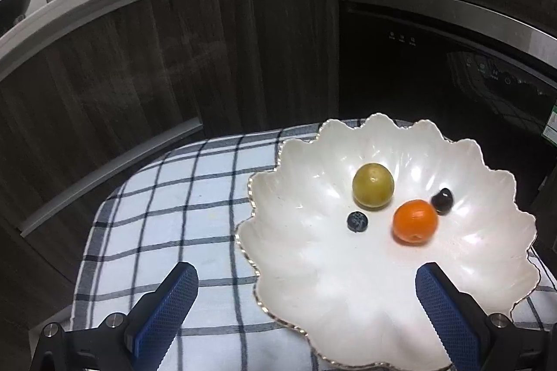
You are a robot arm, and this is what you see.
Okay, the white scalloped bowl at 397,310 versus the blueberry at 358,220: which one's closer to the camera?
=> Should be the white scalloped bowl.
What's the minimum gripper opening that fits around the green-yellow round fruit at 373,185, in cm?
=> Around 4.7 cm across.
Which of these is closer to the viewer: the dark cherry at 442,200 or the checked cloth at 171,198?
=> The dark cherry is the nearer one.
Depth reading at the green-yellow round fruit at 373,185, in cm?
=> It's about 27.8 cm away.
